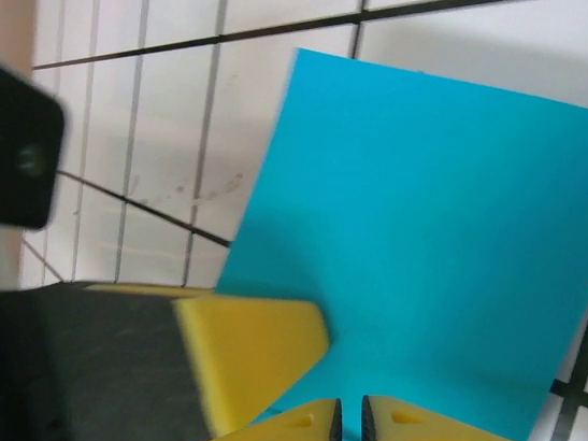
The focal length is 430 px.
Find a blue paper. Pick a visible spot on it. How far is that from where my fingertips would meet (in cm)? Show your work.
Where the fingertips would meet: pixel (353, 419), depth ≈ 9.3 cm
Blue paper: pixel (445, 214), depth ≈ 10.7 cm
Forward = object depth - fingertip depth = 10.7 - 9.3 = 1.4 cm
Right of the fingertips ≈ 2.4 cm
Down from the fingertips ≈ -4.7 cm
Distance = √(forward² + right² + down²) = √(1.4² + 2.4² + (-4.7)²) = 5.5 cm
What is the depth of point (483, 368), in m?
0.108
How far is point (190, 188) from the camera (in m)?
0.237
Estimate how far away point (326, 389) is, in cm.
12.4
